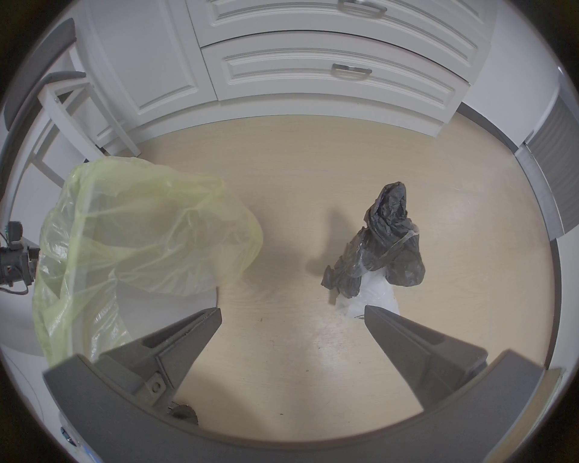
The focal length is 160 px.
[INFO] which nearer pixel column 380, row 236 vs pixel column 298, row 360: Pixel column 380, row 236.
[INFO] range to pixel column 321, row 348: 218 mm.
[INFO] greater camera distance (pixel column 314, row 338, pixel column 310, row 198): Pixel column 310, row 198.
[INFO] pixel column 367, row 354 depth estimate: 207 mm.
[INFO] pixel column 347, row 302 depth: 203 mm.
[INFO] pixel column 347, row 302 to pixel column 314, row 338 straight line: 88 mm.
